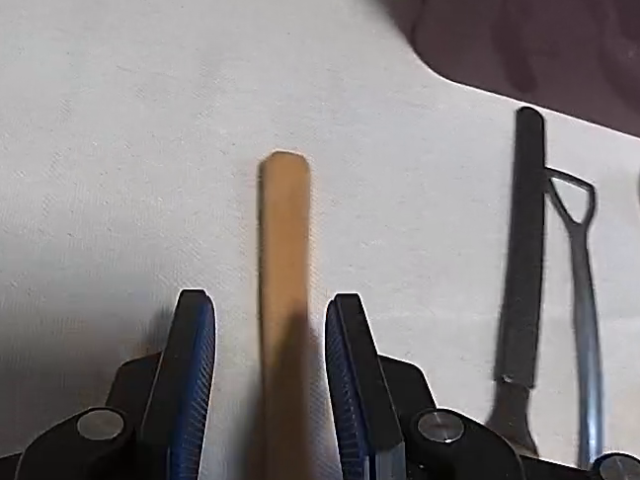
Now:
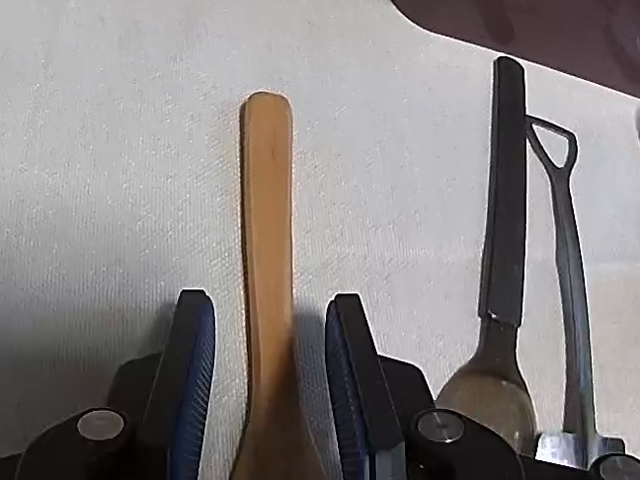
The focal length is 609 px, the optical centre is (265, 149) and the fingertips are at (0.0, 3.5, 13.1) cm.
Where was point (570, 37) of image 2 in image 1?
[592, 84]
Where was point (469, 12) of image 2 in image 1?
[491, 58]
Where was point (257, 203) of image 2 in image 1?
[274, 265]
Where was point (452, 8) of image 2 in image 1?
[474, 55]
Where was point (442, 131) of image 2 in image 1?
[462, 188]
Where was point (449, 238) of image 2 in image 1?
[467, 299]
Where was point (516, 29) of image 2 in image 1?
[537, 76]
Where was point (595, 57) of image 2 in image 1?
[616, 104]
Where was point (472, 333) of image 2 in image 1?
[486, 396]
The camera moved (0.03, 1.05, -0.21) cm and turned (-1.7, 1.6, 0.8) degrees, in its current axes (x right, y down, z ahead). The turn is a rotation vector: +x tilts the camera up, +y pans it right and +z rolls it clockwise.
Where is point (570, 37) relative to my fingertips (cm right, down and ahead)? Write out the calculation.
Same point in image 1: (592, 84)
Lens distortion: too large to triangulate
Depth: about 20.3 cm
Right of the camera: about 11.3 cm
Down from the camera: about -4.2 cm
Offset = (right, down, depth) - fingertips = (11.3, -4.2, 20.3) - (0.0, 3.5, 13.1) = (11.3, -7.7, 7.2) cm
Between the fingers? no
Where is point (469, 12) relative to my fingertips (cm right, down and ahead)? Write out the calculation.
Same point in image 1: (491, 58)
Lens distortion: too large to triangulate
Depth: about 20.0 cm
Right of the camera: about 7.1 cm
Down from the camera: about -4.8 cm
Offset = (right, down, depth) - fingertips = (7.1, -4.8, 20.0) - (0.0, 3.5, 13.1) = (7.1, -8.3, 6.9) cm
Between the fingers? no
